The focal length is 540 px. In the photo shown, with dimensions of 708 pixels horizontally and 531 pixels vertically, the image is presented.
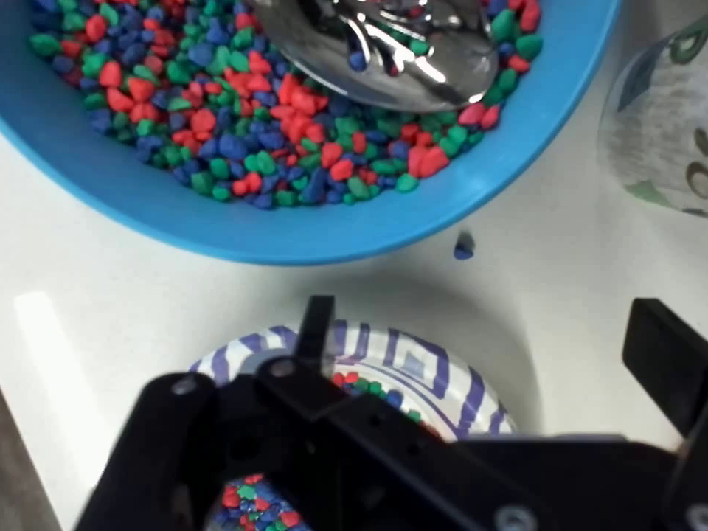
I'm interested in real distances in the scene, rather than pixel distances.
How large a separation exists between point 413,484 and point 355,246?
7.9 cm

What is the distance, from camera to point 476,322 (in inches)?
8.66

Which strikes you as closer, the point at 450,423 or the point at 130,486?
the point at 130,486

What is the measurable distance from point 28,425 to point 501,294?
19.2 cm

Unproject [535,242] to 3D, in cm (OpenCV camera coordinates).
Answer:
(7.3, -0.9, 21.6)

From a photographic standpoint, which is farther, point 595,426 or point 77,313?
point 595,426

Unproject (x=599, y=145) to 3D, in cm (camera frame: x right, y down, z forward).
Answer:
(9.7, -4.7, 21.0)

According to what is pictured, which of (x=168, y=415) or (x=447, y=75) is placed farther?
(x=447, y=75)

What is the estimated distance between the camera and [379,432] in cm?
8.9

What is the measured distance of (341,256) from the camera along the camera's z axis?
144 mm

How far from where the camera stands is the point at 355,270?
0.21 meters

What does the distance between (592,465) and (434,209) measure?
0.08 meters

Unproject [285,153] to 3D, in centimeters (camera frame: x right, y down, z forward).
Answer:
(-2.1, -3.5, 16.8)

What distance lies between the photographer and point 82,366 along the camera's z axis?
0.695ft

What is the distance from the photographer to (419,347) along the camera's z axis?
18.2 cm

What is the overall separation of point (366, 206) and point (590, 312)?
0.12 meters

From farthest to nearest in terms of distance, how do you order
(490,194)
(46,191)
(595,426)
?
(595,426), (46,191), (490,194)

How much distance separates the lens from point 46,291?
20.6 centimetres

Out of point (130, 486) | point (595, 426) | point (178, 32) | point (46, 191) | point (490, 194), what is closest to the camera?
point (130, 486)

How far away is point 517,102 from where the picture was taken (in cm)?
15.7

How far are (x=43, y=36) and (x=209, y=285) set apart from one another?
3.77 inches

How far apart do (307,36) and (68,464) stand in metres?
0.19

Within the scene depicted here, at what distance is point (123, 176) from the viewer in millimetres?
149
